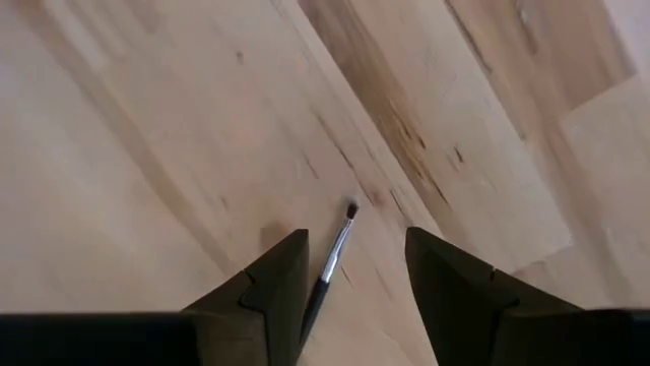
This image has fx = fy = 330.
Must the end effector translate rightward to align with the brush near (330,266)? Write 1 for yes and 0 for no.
0

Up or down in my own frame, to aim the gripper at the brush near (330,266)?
down

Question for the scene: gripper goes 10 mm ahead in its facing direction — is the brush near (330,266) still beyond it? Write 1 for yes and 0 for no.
1

